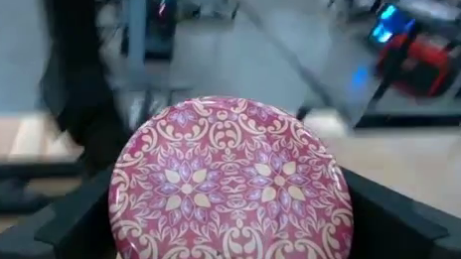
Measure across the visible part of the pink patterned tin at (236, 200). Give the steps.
Physical size ≈ 5.8 cm
Edge pixels: (108, 200), (350, 200)
Size in the image = 350 − 108 = 242 px
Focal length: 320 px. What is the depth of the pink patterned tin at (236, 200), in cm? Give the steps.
Distance = focal length × physical size / size in the image = 320 × 5.8 / 242 = 7.7 cm
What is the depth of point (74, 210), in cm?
7.0
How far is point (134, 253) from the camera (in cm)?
6.8
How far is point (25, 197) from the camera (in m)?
0.360
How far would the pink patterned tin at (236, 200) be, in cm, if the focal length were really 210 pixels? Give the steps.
Distance = focal length × physical size / size in the image = 210 × 5.8 / 242 = 5.0 cm
